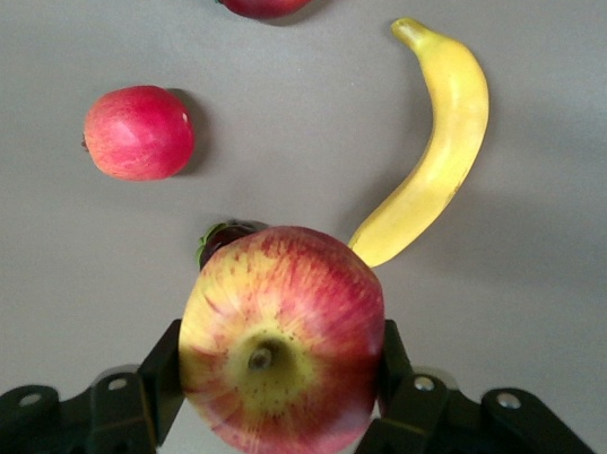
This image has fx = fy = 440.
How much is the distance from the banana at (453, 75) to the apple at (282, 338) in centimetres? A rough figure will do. 23 cm
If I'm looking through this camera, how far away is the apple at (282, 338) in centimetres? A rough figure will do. 13 cm
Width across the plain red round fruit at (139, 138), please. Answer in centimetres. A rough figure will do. 8 cm
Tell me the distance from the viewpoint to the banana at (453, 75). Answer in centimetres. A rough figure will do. 30 cm
